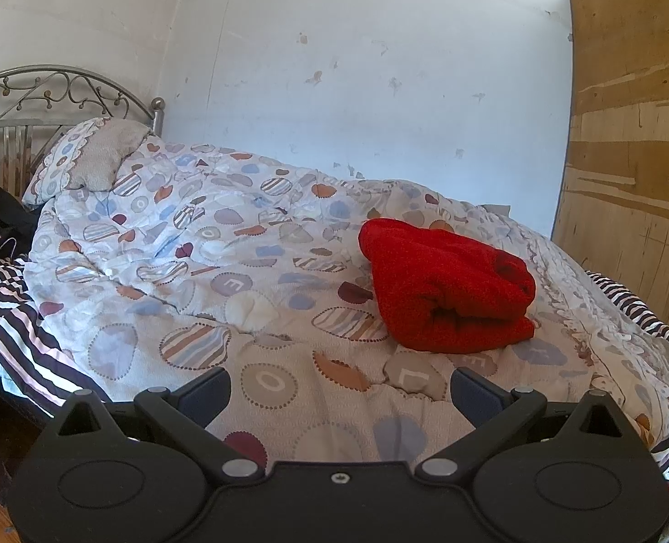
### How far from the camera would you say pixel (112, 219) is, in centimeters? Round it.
Depth: 69 cm.

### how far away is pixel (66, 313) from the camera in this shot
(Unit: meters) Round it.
That's 0.34 m.

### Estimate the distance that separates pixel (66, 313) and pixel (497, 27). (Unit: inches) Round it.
Approximately 82 in.

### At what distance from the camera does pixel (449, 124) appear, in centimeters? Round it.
Its depth is about 155 cm.

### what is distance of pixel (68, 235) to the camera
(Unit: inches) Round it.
It's about 23 in away.

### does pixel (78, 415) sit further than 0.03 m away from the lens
Yes.

